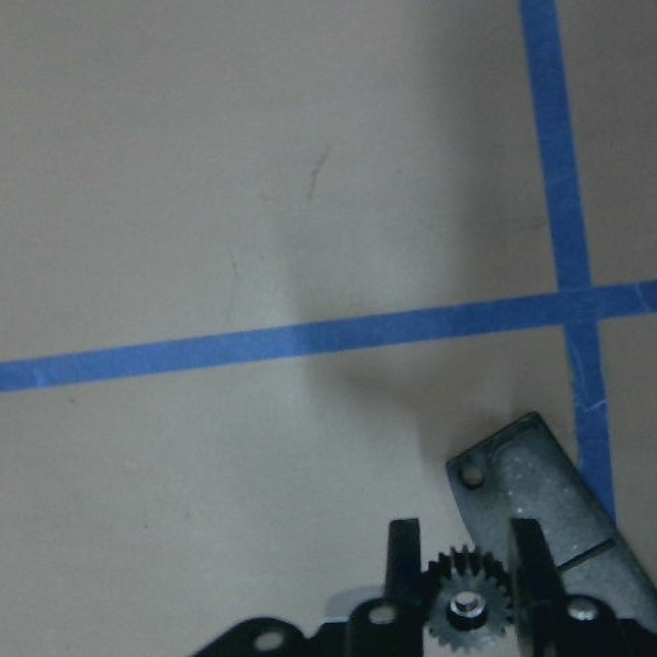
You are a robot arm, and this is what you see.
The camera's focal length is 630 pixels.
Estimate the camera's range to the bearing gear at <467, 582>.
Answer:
6.1 inches
